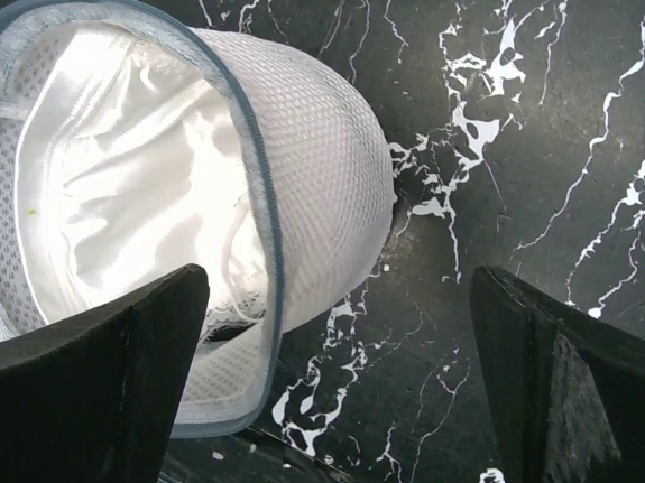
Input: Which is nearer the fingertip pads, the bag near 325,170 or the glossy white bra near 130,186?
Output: The bag.
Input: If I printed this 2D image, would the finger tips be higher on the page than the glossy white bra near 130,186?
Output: No.
